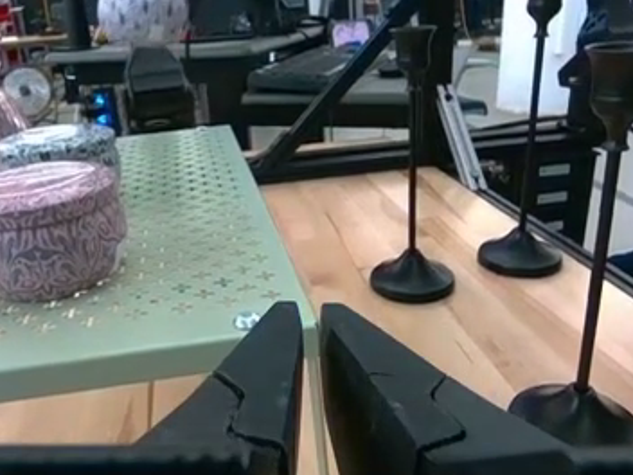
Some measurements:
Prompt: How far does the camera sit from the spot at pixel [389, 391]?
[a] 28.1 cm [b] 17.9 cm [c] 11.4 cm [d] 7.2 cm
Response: d

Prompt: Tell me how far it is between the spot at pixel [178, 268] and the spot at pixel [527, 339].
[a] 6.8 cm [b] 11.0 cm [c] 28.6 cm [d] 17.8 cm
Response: c

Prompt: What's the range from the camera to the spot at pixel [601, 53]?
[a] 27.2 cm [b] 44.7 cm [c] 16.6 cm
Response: a

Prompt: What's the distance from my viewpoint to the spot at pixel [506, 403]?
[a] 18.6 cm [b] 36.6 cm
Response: b

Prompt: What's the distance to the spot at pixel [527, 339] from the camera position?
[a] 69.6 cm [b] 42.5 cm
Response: b

